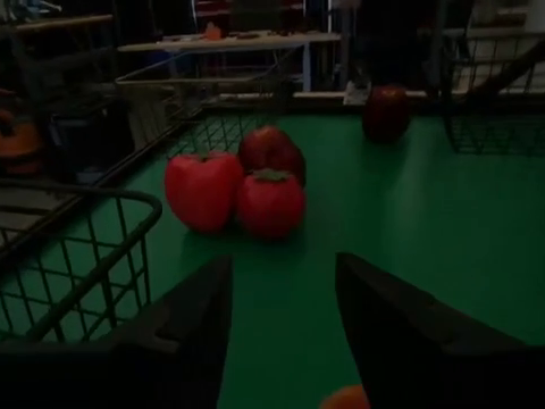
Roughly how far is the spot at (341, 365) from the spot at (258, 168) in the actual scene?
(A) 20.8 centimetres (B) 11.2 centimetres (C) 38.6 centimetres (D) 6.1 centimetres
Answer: (A)
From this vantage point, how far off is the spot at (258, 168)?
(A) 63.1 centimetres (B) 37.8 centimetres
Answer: (B)
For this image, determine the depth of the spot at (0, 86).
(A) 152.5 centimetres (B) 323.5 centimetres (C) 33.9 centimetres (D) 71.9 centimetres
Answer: (B)
